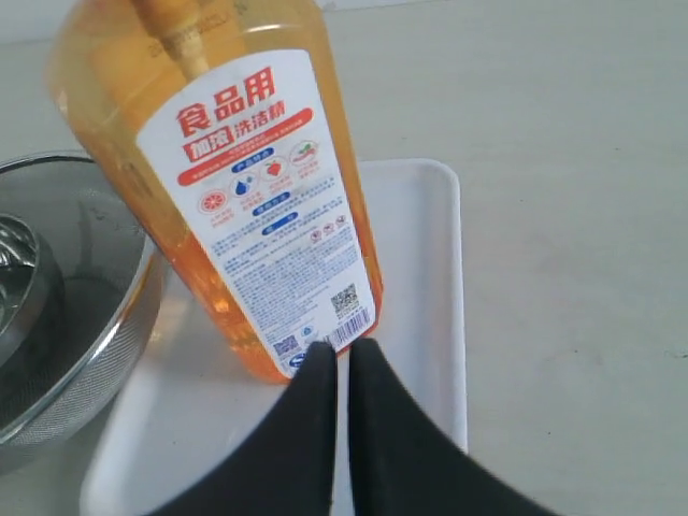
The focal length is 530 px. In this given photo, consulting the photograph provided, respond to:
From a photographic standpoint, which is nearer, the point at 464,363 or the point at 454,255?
the point at 464,363

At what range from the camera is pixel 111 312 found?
358 mm

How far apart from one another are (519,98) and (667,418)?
267 mm

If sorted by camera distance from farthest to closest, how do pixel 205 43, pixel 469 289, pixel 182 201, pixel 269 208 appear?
pixel 469 289 > pixel 269 208 > pixel 182 201 > pixel 205 43

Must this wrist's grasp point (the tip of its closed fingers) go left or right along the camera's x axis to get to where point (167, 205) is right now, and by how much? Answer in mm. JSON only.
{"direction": "left", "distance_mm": 60}

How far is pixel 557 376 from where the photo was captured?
0.899ft

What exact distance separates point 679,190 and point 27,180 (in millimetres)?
436

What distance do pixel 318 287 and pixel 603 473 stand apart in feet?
0.504

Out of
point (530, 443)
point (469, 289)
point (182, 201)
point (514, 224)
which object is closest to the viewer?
point (182, 201)

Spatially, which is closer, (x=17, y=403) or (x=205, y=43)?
(x=205, y=43)

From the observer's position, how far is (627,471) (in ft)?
0.786

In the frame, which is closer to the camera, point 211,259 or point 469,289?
point 211,259

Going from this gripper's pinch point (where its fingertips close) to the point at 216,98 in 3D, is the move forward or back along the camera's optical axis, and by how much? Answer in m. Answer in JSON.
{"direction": "forward", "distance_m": 0.043}

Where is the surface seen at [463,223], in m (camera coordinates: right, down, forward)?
(0.081, -0.009, 0.355)

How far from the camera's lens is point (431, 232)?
1.156ft

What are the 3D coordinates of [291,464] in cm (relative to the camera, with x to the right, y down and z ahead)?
(-0.7, 3.0, 7.0)

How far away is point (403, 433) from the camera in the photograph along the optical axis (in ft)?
0.259

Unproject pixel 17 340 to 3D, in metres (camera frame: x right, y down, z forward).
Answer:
(-0.175, 0.056, 0.289)

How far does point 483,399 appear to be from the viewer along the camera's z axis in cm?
27.4

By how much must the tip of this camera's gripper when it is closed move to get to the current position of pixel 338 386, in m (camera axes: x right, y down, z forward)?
(0.000, -0.005, -0.024)

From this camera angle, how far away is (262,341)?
0.845 ft

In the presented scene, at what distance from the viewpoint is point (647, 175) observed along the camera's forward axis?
351 mm

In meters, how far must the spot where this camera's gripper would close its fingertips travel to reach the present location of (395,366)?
0.181

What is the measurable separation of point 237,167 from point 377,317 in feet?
0.493

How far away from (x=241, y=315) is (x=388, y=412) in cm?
16.0

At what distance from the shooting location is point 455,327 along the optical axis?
0.299m

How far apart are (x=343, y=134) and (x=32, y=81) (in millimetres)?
578
